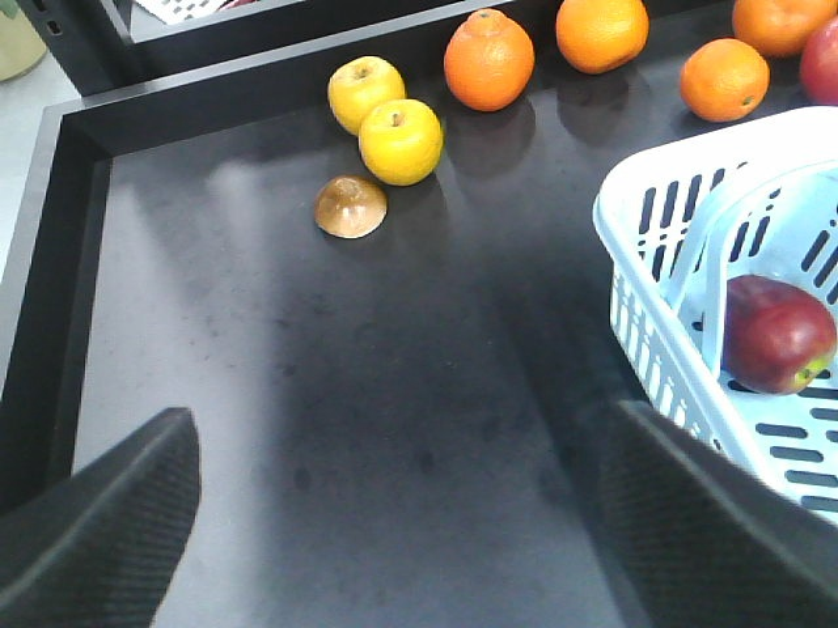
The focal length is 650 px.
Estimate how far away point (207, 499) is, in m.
0.483
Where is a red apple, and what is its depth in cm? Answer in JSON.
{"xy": [819, 62], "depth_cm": 57.7}
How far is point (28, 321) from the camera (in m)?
0.543
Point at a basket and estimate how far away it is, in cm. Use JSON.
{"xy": [697, 212], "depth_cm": 31.2}
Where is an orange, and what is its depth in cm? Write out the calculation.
Location: (490, 52)
Endpoints: (456, 30), (519, 93)
Apparent size = sqrt((519 - 456)^2 + (93 - 30)^2) = 89 px
True size: about 8.9 cm
Distance from the camera = focal length * true size / apparent size = 650 * 8.9 / 89 = 65.0 cm
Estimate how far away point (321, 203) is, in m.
0.627
